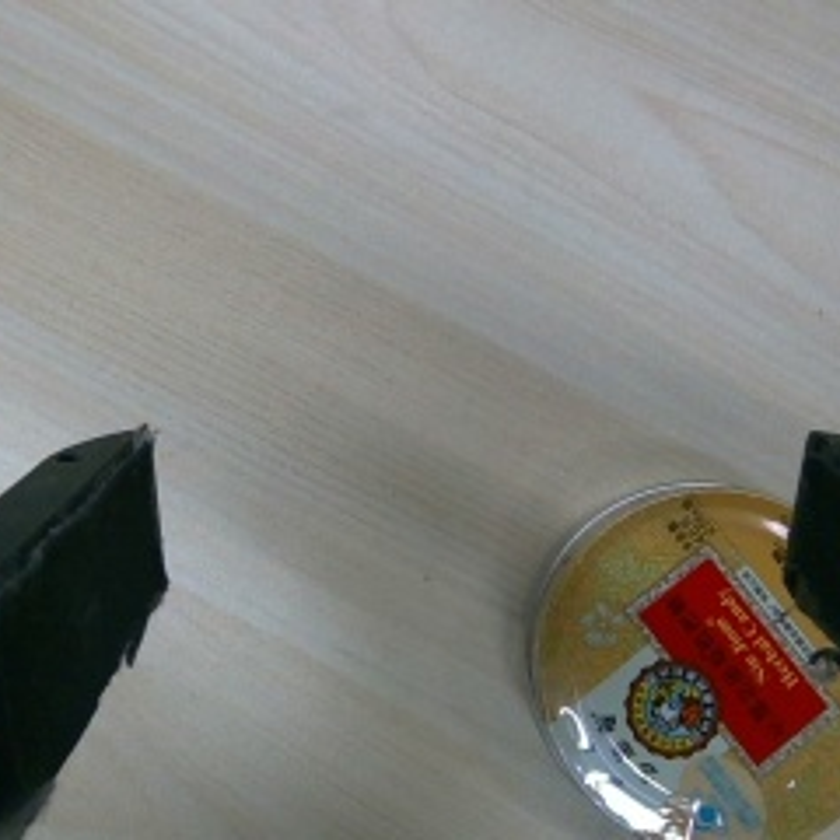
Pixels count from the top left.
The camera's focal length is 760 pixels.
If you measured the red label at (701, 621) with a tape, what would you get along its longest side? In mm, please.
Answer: 36 mm
